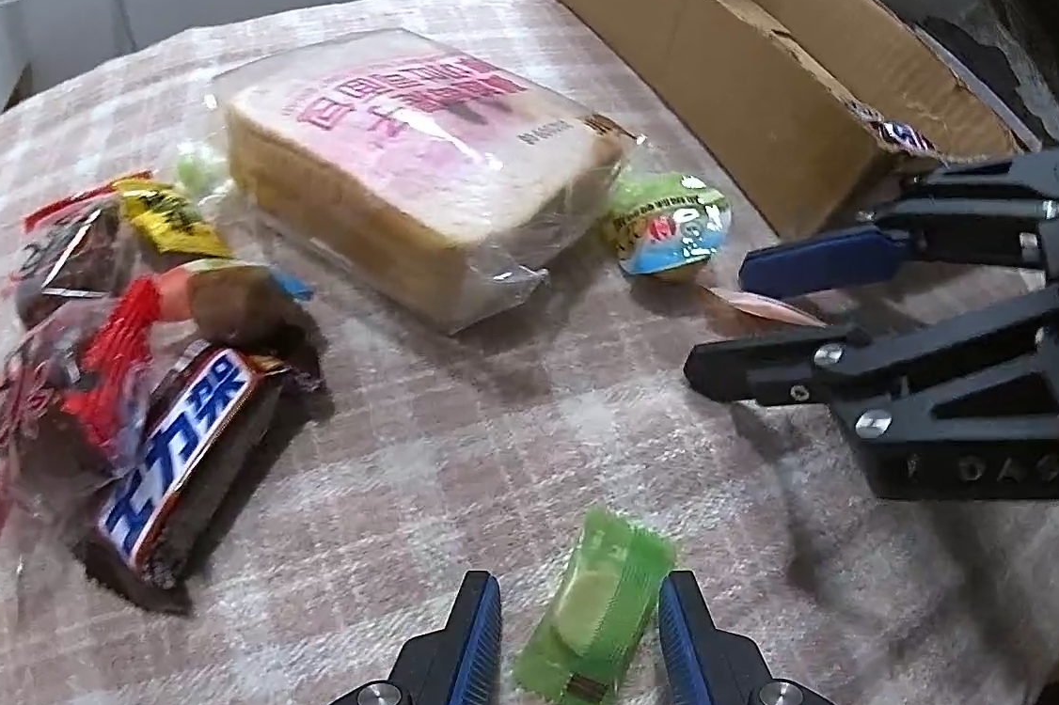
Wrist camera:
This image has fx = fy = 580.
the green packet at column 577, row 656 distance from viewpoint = 123 mm.
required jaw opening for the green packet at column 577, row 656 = 22 mm.
